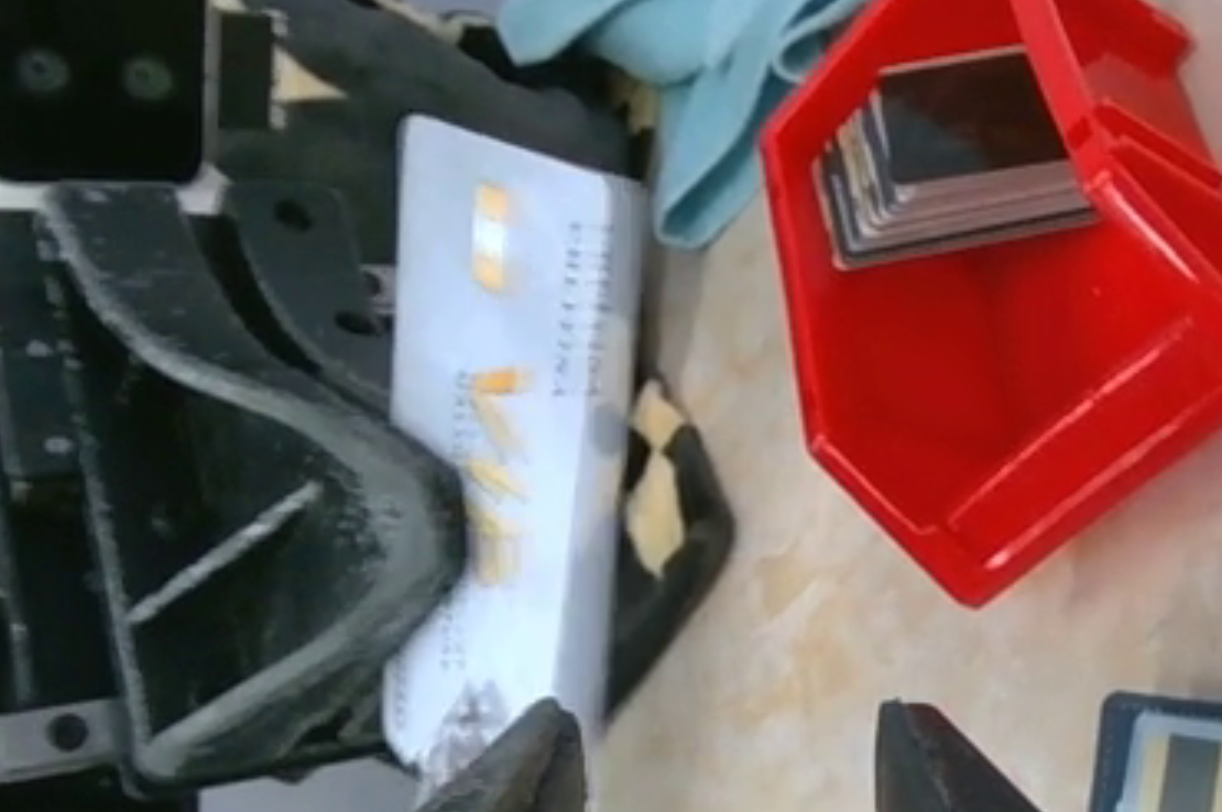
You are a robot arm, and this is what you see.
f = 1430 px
Q1. What depth does the camera see the red plastic bin at, in m?
A1. 0.463

Q2. How wide is the red plastic bin from the gripper's point of view, in m?
A2. 0.156

